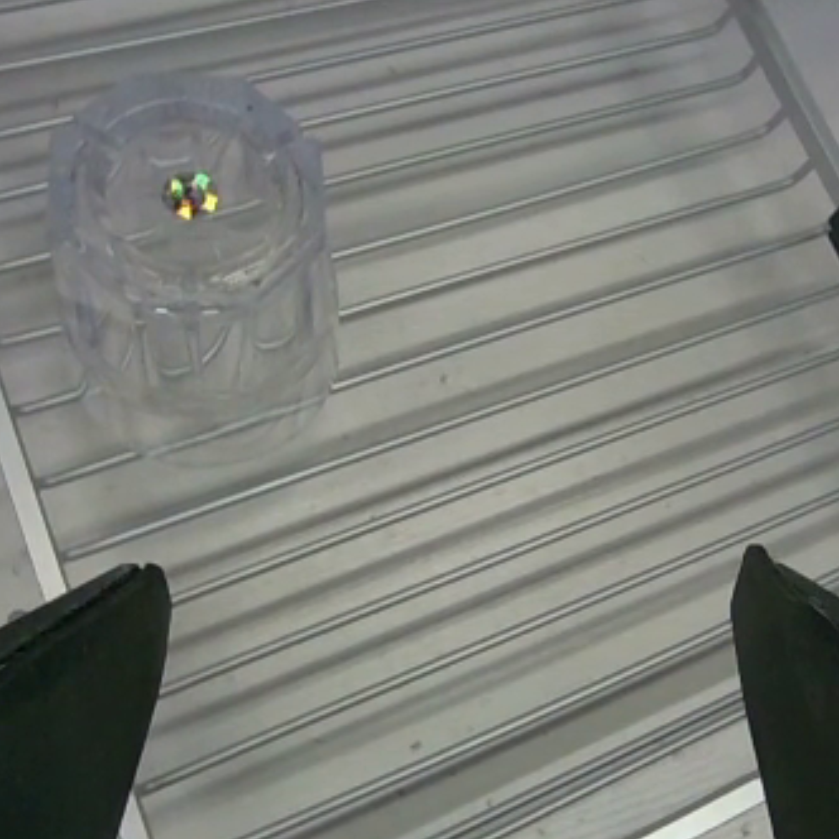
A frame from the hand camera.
Operator: What distance along the pointing axis separates the jaws from the silver dish rack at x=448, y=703?
Robot: 3.5 inches.
